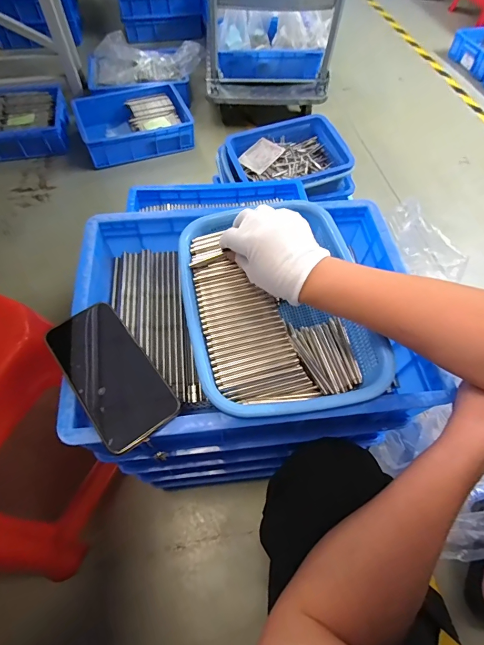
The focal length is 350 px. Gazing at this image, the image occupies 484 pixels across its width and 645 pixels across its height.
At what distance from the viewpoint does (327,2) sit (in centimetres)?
108.0

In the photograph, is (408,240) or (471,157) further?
(471,157)

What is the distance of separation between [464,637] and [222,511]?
494 millimetres

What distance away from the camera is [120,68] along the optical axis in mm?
1458

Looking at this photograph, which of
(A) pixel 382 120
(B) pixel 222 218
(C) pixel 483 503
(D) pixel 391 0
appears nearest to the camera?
(B) pixel 222 218

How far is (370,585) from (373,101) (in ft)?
5.65

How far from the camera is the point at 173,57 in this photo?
143.5 cm

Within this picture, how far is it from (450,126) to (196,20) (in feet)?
4.24

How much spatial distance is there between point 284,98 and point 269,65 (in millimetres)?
152

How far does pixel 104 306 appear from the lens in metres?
0.39

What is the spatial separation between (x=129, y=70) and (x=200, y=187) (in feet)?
3.40

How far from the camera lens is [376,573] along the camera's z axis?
11.36 inches

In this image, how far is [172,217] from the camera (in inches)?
19.22

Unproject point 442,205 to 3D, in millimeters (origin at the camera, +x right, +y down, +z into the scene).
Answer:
(683, -400, 1201)

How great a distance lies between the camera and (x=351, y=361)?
426 millimetres

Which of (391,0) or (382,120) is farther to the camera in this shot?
(391,0)

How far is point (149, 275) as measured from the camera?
1.675 ft

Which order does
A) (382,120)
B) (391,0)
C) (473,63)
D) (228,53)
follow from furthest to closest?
(391,0) > (473,63) > (382,120) > (228,53)

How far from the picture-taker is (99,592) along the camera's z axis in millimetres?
694

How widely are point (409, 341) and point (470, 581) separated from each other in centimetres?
66.9

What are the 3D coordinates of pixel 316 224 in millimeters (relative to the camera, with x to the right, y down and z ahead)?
(102, -133, 477)

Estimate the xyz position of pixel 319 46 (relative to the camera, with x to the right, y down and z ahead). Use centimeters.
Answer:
(27.5, -98.4, 125.4)

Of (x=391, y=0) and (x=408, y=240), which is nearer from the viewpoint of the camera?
(x=408, y=240)
